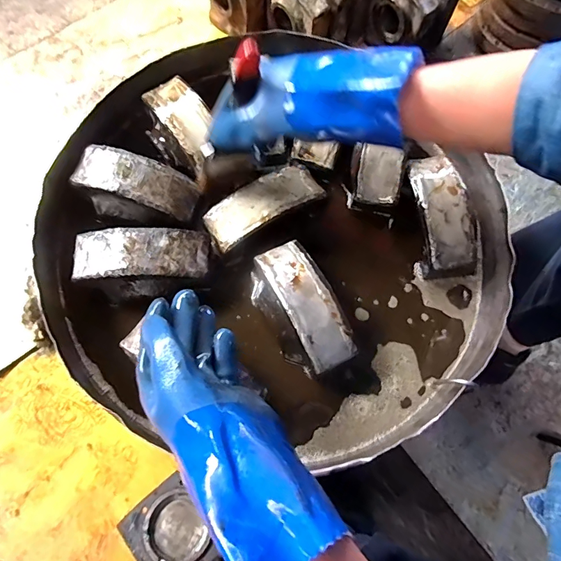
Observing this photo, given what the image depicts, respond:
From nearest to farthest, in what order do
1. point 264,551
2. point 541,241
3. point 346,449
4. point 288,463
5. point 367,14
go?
point 264,551, point 288,463, point 346,449, point 541,241, point 367,14

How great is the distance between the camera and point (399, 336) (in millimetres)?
537

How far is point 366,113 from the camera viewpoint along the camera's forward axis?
1.208 ft

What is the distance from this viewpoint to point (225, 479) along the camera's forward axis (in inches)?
10.28

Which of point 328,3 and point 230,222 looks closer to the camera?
point 230,222

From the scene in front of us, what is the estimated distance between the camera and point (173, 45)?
108.6 centimetres

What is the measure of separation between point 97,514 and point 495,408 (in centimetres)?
81.2

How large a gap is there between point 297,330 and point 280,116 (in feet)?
0.749

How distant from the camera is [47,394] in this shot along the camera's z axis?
2.735 ft

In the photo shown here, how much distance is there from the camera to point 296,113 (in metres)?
0.403

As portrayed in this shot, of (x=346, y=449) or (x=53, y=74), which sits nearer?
(x=346, y=449)

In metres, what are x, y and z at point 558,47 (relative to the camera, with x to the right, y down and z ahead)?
(0.212, -0.177, 0.314)

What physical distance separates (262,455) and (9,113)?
1.131 metres

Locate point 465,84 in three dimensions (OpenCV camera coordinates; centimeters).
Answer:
(15.6, -16.6, 34.9)

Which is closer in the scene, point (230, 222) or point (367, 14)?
point (230, 222)

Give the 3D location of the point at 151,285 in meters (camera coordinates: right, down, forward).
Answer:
(-0.154, 0.005, 0.492)

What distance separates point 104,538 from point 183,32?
1.185m

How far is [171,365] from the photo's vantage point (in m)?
0.296

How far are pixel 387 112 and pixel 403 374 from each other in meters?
0.318

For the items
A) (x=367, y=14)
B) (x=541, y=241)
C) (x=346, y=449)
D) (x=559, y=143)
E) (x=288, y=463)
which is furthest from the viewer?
(x=367, y=14)

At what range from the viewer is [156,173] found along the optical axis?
20.44 inches

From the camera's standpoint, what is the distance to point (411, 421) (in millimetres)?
505

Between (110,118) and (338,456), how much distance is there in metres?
0.543
